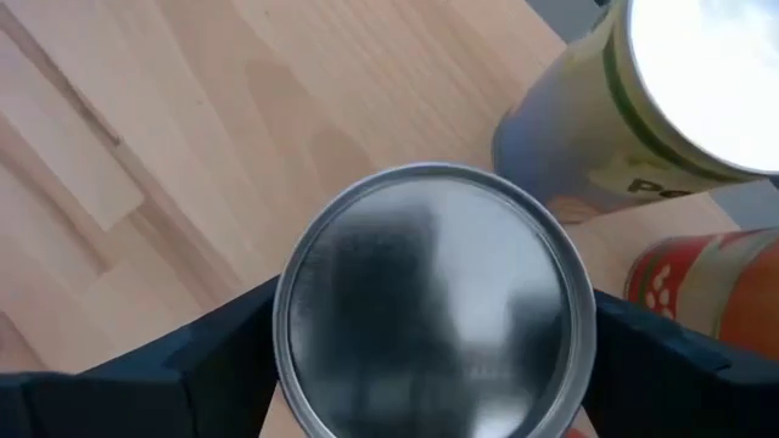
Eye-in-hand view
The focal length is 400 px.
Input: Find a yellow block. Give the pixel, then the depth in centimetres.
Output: I can't see the yellow block here.
Input: At which pixel can you see a silver-topped can, and how far away, in centimetres?
Output: (433, 319), 8.2 cm
